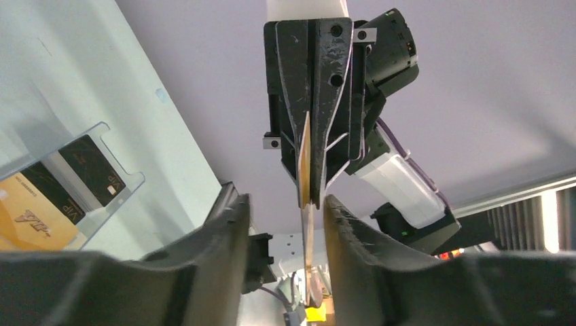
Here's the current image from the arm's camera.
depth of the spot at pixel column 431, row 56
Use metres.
0.618 metres
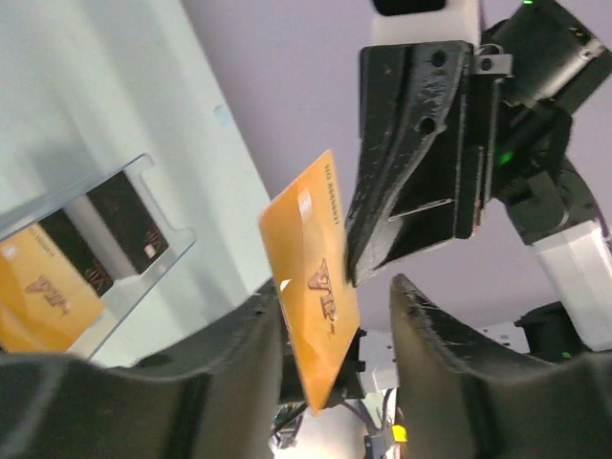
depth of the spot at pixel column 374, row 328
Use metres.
0.868 metres
